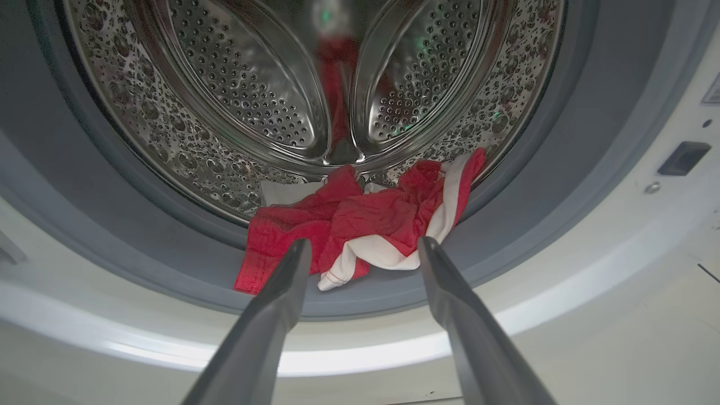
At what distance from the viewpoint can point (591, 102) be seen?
142 mm

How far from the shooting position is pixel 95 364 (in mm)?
194

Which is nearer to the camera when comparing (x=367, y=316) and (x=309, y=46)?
(x=367, y=316)

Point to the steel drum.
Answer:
(252, 101)

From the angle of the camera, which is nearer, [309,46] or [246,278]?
[246,278]

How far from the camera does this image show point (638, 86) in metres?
0.117

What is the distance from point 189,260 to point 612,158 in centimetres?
24.5

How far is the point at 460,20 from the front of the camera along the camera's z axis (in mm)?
379

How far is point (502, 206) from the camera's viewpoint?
0.197 metres

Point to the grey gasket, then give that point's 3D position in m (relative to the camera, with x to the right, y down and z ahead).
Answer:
(534, 185), at (0.114, -0.021, 0.179)

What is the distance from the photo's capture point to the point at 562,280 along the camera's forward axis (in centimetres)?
20.7

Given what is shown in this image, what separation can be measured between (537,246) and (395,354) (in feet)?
0.492

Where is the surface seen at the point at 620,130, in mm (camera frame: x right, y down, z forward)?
(126, -42, 129)

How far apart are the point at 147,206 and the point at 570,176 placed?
0.249 meters

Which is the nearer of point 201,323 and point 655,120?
point 655,120

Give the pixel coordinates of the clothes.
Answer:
(382, 216)

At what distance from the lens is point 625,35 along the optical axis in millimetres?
116

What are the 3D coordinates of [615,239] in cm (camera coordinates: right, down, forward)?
(17.4, 1.5, 18.1)

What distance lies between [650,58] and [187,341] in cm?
31.4

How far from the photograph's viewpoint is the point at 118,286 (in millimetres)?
162
